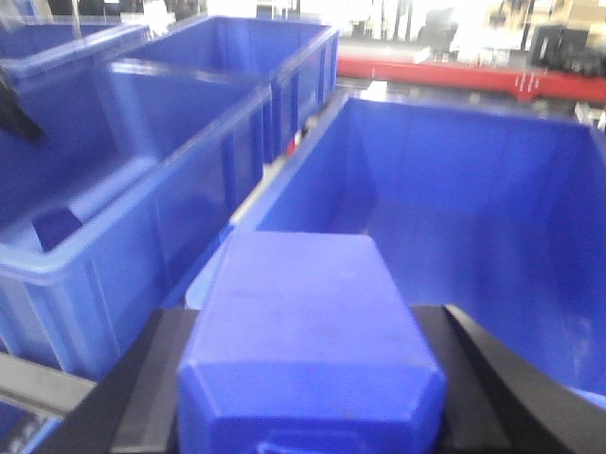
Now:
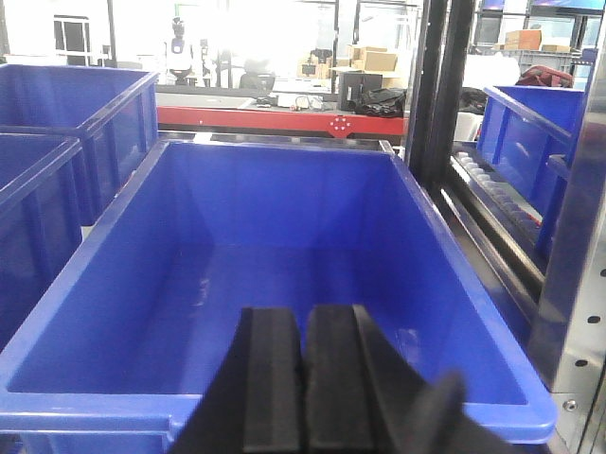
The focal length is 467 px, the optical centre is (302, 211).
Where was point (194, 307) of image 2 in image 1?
hidden
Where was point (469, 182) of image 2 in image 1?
out of view
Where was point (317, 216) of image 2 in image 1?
[490, 184]
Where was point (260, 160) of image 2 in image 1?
[437, 119]
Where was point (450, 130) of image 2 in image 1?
out of view
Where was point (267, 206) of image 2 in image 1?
[436, 168]
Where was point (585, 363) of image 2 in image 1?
out of view
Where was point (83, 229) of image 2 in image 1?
[265, 166]
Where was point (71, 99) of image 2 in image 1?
[262, 48]
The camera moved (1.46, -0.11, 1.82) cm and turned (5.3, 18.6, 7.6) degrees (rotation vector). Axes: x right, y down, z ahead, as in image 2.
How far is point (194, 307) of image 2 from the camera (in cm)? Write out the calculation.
In image 1: hidden, so can't triangulate
Depth ≈ 60.3 cm
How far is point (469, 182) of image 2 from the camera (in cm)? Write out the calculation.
In image 1: out of view, so can't triangulate
Depth ≈ 98.9 cm
